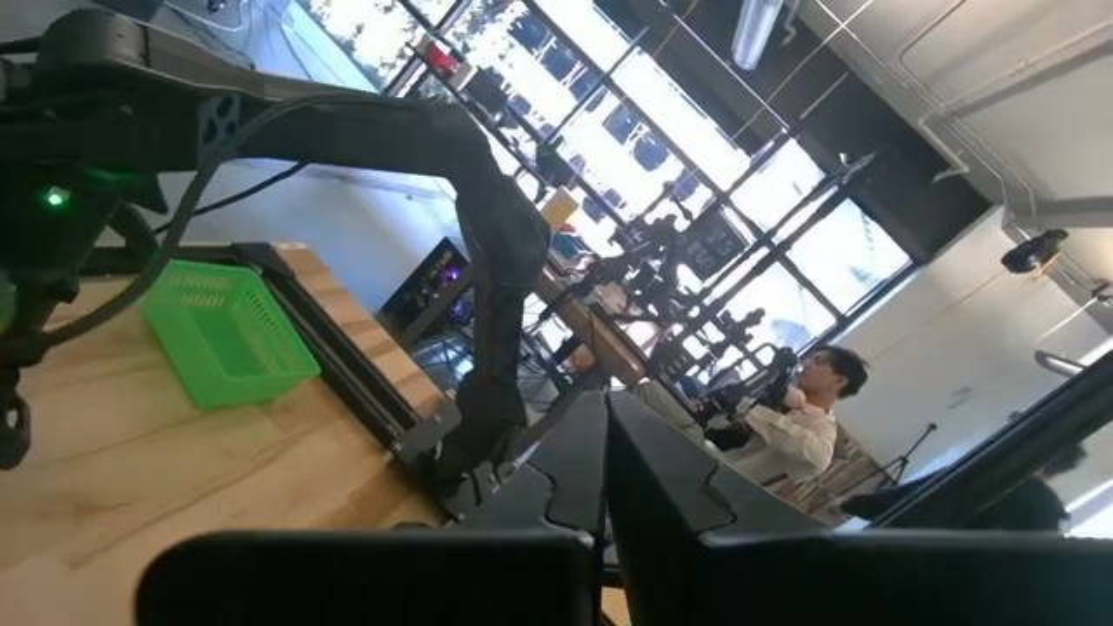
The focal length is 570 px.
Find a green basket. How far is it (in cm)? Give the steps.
Position in the image: (233, 346)
Edge pixels: (186, 261), (264, 400)
Size in pixels = sqrt((264 - 186)^2 + (400 - 261)^2) = 159 px
Actual size ≈ 15.8 cm
Distance from the camera = focal length * actual size / size in pixels = 570 * 15.8 / 159 = 56.6 cm
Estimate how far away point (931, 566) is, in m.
0.035
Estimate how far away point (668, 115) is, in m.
3.994
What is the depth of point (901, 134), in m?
3.880
